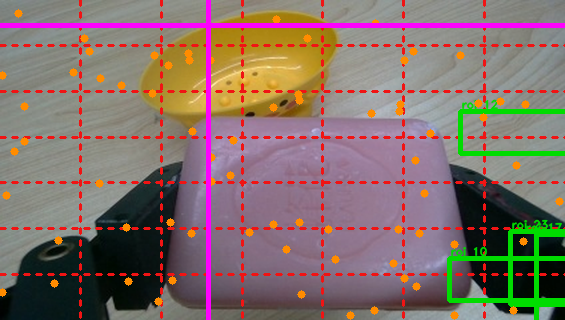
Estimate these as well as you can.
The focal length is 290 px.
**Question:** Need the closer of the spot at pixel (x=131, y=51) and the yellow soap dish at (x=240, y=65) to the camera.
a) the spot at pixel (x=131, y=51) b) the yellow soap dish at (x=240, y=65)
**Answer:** b)

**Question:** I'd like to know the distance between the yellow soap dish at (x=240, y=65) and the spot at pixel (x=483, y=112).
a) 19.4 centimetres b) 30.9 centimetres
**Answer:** a)

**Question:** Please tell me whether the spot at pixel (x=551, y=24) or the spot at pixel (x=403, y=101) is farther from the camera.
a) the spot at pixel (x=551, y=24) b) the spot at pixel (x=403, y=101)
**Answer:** a)

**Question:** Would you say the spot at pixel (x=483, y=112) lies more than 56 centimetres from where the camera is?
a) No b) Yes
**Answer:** a)

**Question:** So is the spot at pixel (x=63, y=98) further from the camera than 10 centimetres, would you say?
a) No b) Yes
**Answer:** b)

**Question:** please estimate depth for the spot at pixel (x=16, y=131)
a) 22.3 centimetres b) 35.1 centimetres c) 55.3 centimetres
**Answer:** a)

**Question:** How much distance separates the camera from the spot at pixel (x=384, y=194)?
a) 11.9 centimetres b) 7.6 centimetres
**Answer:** b)

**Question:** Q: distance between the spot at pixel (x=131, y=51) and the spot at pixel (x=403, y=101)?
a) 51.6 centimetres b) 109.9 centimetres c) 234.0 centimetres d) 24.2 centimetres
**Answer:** d)

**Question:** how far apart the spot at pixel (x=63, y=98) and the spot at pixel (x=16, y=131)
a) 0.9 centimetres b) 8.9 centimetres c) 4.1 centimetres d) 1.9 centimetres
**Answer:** c)

